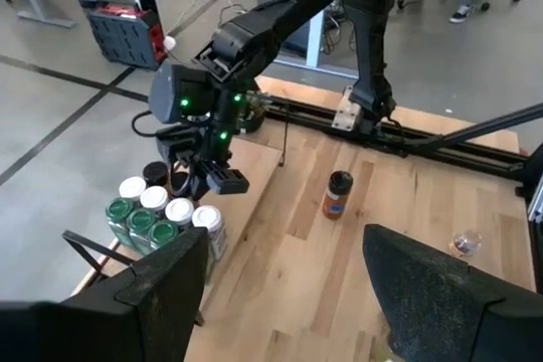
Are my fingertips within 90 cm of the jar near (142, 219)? Yes.
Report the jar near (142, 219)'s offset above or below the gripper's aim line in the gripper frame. Down: 17.1 cm.
